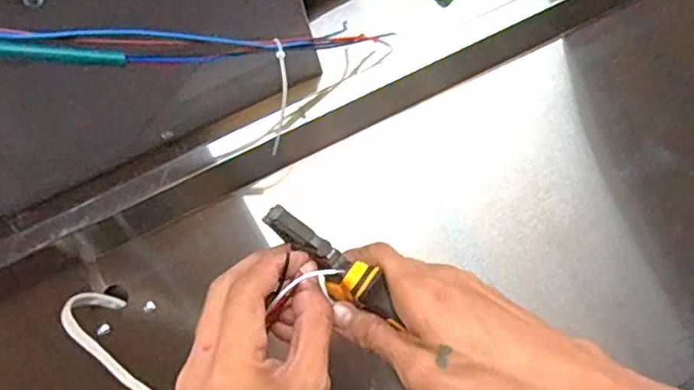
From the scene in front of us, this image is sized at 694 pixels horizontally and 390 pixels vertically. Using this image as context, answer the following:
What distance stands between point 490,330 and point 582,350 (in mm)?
55

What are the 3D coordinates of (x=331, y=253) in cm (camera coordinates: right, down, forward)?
(-0.8, 3.4, 34.5)

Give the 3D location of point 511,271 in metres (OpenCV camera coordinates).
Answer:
(0.144, 0.067, 0.508)

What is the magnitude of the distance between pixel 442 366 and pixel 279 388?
0.279ft

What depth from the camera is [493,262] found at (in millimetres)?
508

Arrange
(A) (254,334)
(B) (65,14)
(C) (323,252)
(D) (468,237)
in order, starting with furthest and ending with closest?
(D) (468,237)
(B) (65,14)
(C) (323,252)
(A) (254,334)

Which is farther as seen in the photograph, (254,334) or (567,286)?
(567,286)

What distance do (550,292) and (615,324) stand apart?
0.219 ft

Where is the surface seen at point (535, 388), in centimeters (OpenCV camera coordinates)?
(9.7, 10.0, 29.7)

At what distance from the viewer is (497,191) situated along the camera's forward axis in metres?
0.509

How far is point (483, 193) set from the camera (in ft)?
1.672

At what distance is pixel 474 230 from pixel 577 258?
97 mm

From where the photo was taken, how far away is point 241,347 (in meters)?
0.294

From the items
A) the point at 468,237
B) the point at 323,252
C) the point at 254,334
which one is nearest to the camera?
the point at 254,334

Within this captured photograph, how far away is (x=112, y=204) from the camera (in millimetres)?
458

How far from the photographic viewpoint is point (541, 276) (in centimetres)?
51.0

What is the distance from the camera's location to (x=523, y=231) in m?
0.511

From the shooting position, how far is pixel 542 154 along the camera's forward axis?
0.511m

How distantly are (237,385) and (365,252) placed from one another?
0.377ft

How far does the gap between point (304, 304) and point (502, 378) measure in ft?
0.376

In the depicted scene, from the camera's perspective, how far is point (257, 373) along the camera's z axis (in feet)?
0.954

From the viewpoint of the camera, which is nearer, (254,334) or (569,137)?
(254,334)

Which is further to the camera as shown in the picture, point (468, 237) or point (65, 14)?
point (468, 237)
